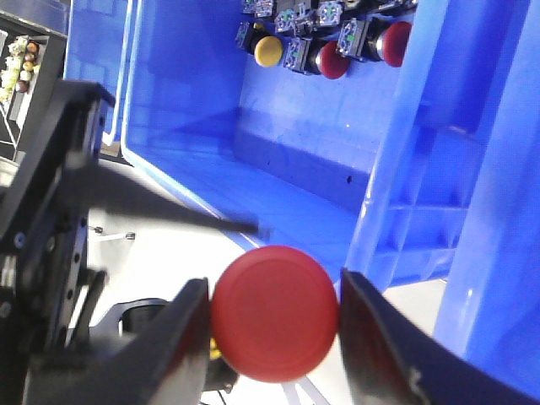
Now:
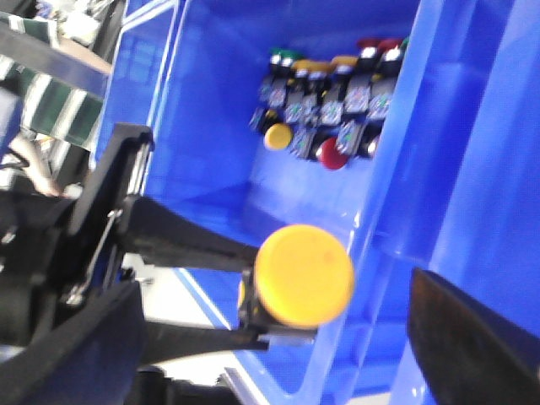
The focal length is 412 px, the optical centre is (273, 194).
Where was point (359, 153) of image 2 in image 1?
[363, 54]
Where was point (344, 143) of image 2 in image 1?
[346, 45]
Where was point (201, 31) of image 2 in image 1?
out of view
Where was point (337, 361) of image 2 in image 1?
[377, 247]
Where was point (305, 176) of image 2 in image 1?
[302, 91]
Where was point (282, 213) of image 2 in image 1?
[278, 134]
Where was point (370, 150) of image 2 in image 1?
[379, 48]
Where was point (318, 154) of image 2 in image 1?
[316, 64]
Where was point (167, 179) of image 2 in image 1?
[152, 107]
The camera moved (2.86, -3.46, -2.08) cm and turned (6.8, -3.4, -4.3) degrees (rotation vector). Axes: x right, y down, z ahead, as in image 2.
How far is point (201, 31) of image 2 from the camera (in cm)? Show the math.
Same point in image 1: out of view, so can't triangulate
Depth ~ 53.4 cm
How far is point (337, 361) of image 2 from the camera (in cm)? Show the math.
Same point in image 1: (377, 247)
Lens distortion: small
Corrected for the turn = (377, 247) rotated by (-6.8, 3.4, 4.3) degrees = (400, 308)
Parallax in x = 400 - 337 = 63 px
Pixels from centre = 400 - 273 = 127 px
Depth = (focal length * move right - pixels from centre * move ahead) / parallax = (412 * 2.86 - 127 * (-2.08)) / 63 = (1178.32 - (-264.16)) / 63 = 1442.48 / 63 = 22.9 cm
